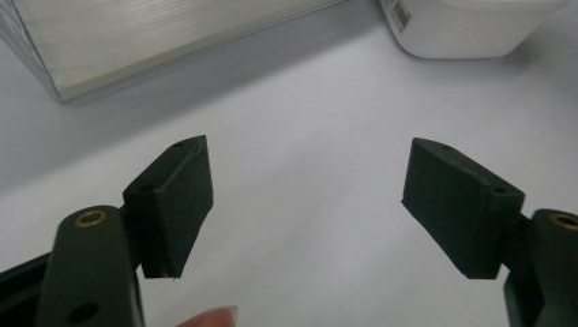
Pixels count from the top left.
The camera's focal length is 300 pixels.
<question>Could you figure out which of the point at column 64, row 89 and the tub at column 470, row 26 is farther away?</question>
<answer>the tub at column 470, row 26</answer>
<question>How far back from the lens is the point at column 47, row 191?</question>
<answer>approximately 16.9 cm</answer>
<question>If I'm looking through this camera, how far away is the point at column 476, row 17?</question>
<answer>approximately 21.9 cm</answer>
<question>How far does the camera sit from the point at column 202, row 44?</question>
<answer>approximately 22.5 cm</answer>
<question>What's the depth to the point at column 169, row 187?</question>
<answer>approximately 7.6 cm</answer>
